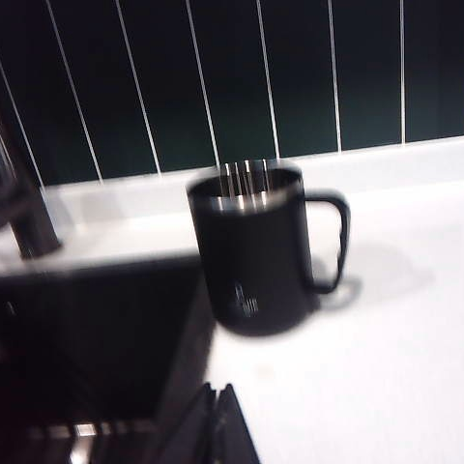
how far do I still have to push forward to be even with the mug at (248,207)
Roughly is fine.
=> About 0.19 m, forward only.
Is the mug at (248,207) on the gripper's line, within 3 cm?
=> no
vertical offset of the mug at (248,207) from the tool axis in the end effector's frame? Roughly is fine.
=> It's 0.06 m down.
